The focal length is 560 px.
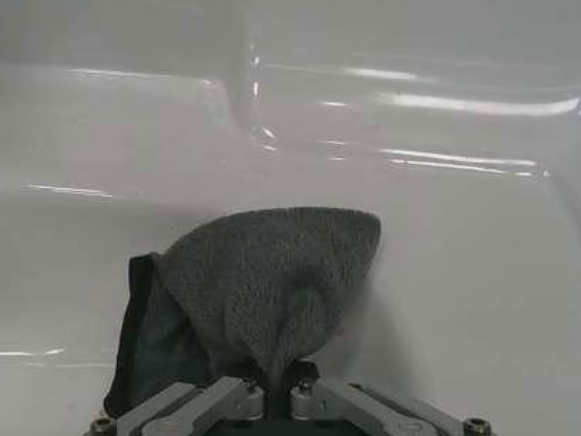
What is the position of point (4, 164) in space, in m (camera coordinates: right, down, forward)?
(-0.143, -0.027, 0.266)

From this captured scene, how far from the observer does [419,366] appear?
211 millimetres

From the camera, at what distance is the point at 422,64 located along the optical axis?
28.9 centimetres

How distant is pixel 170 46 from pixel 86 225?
111mm

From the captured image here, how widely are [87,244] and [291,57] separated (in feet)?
0.46

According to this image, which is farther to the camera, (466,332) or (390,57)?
(390,57)

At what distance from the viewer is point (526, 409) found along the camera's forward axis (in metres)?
0.21

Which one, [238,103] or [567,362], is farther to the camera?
[238,103]

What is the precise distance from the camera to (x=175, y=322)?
19.0 centimetres

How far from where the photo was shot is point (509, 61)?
28.7 cm

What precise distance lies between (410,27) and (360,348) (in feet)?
0.54

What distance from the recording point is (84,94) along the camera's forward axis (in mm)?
300

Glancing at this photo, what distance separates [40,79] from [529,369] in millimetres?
285

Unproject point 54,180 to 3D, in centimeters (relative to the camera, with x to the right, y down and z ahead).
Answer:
(-11.6, -1.9, 26.3)

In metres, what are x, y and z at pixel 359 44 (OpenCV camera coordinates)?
(0.034, -0.088, 0.289)

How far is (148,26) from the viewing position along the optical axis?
11.55 inches

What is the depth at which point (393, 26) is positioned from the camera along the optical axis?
0.29 meters

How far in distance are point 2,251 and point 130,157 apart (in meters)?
0.08

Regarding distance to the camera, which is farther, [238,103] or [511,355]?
[238,103]

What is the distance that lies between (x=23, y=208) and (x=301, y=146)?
0.14 m

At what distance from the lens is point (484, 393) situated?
0.21 metres
